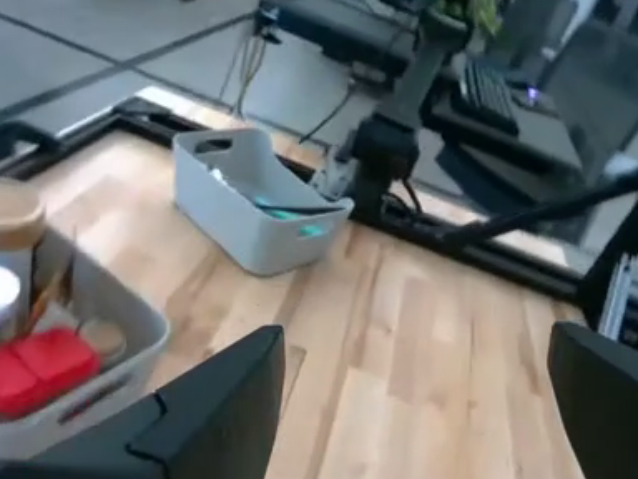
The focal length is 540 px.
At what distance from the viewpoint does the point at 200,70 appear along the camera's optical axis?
3.539 m

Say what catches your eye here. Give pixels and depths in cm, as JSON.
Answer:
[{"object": "red-capped jar", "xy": [19, 370], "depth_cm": 33.7}]

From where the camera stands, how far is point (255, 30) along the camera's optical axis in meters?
1.251

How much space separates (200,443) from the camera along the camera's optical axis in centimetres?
6.8

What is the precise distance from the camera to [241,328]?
1.779 feet

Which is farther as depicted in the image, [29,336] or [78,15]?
[78,15]

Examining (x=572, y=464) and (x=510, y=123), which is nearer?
(x=572, y=464)

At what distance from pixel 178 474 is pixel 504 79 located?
161.3 centimetres

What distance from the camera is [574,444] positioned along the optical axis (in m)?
0.092

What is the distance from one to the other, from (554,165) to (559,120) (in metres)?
0.353

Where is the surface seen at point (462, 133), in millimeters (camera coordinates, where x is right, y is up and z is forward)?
(316, 231, 1162)

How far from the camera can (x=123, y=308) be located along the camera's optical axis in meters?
0.429

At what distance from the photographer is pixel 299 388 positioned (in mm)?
499

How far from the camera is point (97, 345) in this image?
0.396 m

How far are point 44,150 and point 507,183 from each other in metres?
1.543

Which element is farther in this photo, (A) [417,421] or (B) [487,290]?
(B) [487,290]

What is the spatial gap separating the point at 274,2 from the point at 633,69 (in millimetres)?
1415

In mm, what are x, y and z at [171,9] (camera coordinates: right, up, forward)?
(-1153, 1822, 4415)
